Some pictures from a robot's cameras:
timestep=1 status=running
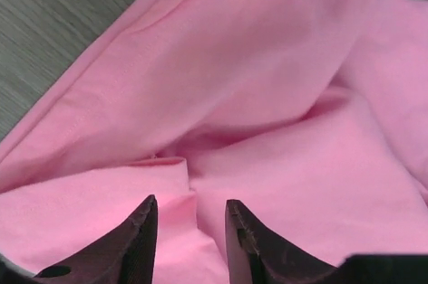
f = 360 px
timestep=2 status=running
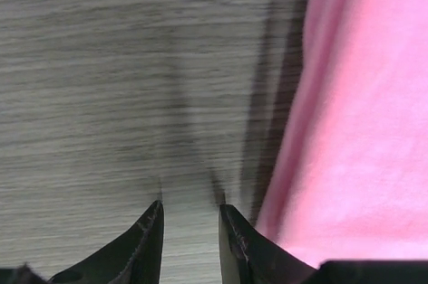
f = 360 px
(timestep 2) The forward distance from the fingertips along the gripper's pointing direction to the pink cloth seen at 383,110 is 22 mm.
